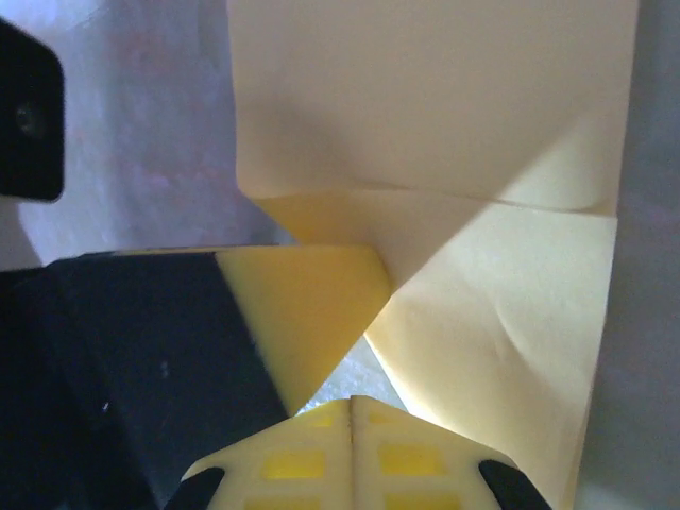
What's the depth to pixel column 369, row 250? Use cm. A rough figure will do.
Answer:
10 cm
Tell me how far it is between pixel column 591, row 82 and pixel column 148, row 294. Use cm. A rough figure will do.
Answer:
8 cm
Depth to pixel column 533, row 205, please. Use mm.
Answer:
76 mm
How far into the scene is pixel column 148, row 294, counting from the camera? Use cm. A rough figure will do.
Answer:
8 cm
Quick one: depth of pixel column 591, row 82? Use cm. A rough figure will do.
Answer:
6 cm
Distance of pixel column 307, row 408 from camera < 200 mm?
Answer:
Yes
